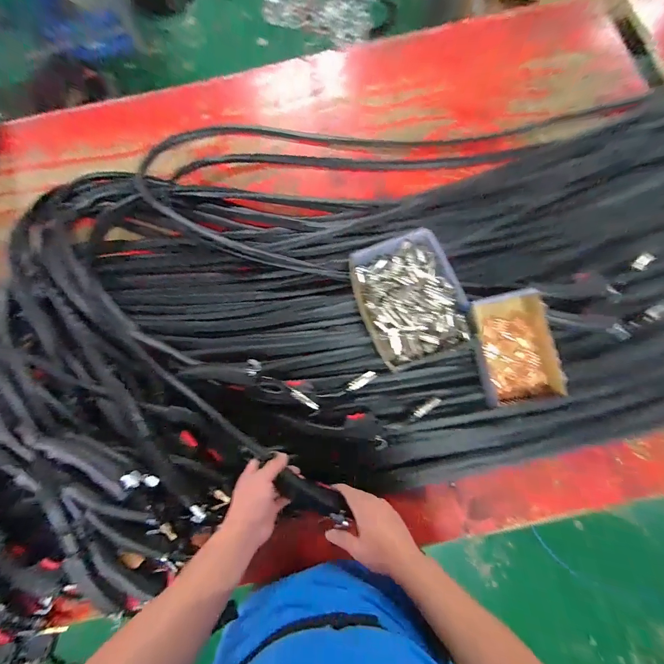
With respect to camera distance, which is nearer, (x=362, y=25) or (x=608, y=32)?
(x=608, y=32)

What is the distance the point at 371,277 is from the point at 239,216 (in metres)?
0.376

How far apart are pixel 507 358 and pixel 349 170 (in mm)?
592

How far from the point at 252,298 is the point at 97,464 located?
410 mm

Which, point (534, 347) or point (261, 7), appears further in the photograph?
point (261, 7)

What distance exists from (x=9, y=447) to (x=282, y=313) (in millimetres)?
541

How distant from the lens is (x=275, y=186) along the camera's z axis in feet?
2.841

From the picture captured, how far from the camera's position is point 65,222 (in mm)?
787

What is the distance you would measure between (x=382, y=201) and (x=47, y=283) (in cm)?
78.9

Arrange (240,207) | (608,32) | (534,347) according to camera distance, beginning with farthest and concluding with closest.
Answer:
1. (608,32)
2. (240,207)
3. (534,347)

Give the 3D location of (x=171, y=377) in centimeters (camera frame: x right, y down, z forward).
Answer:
(-31.8, 9.1, 66.5)

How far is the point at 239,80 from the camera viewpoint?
0.956 metres

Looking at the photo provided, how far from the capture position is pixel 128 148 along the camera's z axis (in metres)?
0.926

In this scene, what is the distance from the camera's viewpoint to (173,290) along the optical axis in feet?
2.510

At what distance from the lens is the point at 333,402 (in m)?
0.648

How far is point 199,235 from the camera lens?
0.811m

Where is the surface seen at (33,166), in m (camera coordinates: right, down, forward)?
(-0.794, -0.439, 0.893)

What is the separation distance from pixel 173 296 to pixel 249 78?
0.679 metres

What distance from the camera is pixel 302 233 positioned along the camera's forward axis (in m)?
0.785

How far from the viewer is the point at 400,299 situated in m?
0.658

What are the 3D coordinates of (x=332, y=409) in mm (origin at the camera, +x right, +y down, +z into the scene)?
(1, 149, 645)

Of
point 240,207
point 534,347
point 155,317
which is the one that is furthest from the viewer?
point 240,207

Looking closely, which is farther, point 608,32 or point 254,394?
point 608,32
